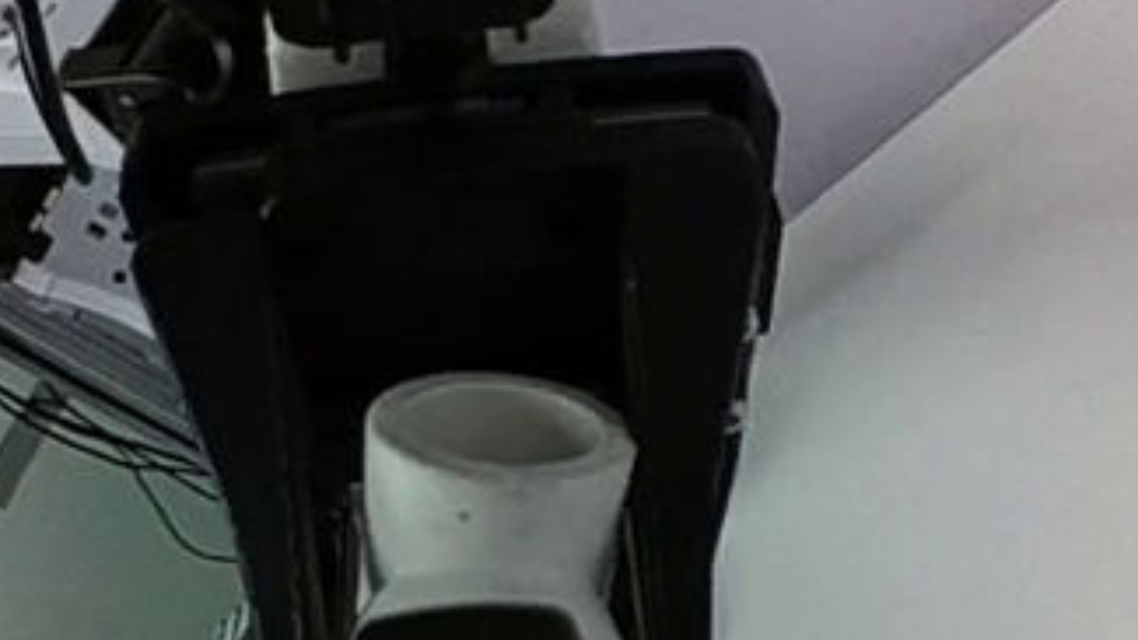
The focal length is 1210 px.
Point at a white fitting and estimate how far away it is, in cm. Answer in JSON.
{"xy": [505, 547], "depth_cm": 13.3}
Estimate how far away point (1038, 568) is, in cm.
44.0
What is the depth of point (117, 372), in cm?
80.3
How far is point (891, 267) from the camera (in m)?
0.601
